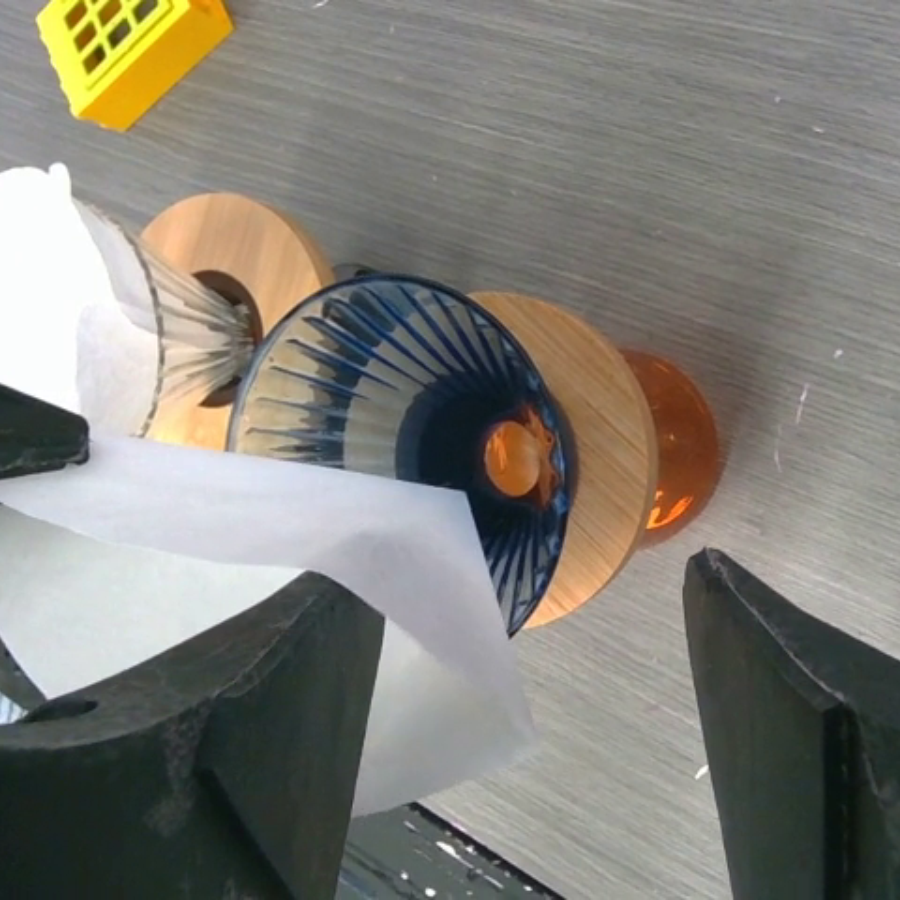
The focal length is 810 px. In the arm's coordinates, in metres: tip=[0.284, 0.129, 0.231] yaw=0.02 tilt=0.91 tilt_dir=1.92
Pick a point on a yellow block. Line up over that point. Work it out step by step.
Yellow block: pixel (124, 45)
Spot straight below the gripper: (646, 518)
Error right in the image: about -0.311 m
Error up in the image: about 0.228 m
Image right, in the arm's axes = (cos(yaw), sin(yaw)) = (cos(0.02), sin(0.02)) = (1.000, 0.020)
Image up, in the arm's axes = (-sin(yaw), cos(yaw)) = (-0.020, 1.000)
Move = error right * image right + error up * image up = -0.311 * (1.000, 0.020) + 0.228 * (-0.020, 1.000) = (-0.316, 0.222) m
Goal = tip + move = (0.284, 0.129) + (-0.316, 0.222) = (-0.032, 0.351) m
Distance to move = sqrt((-0.316)^2 + 0.222^2) = 0.386 m
Lined up to begin with (within 0.02 m)? 0.386 >= 0.02, so no
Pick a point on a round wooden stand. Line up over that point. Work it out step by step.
Round wooden stand: pixel (229, 242)
Spot straight below the gripper: (646, 518)
Error right in the image: about -0.187 m
Error up in the image: about 0.101 m
Image right, in the arm's axes = (cos(yaw), sin(yaw)) = (cos(0.02), sin(0.02)) = (1.000, 0.020)
Image up, in the arm's axes = (-sin(yaw), cos(yaw)) = (-0.020, 1.000)
Move = error right * image right + error up * image up = -0.187 * (1.000, 0.020) + 0.101 * (-0.020, 1.000) = (-0.189, 0.097) m
Goal = tip + move = (0.284, 0.129) + (-0.189, 0.097) = (0.095, 0.226) m
Distance to move = sqrt((-0.189)^2 + 0.097^2) = 0.212 m
Lined up to begin with (within 0.02 m)? 0.212 >= 0.02, so no
